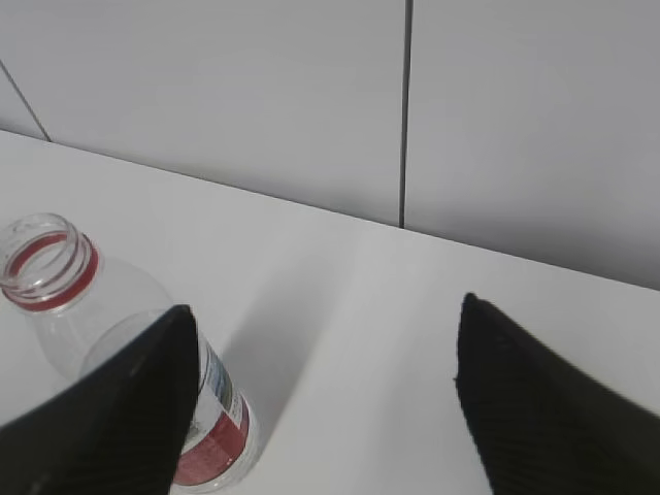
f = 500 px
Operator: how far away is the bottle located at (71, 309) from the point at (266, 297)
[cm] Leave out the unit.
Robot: 24.0
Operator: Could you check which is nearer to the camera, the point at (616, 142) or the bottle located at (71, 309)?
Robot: bottle located at (71, 309)
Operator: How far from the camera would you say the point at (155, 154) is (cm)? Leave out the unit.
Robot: 52.3
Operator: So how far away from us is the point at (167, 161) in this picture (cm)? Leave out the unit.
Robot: 52.7
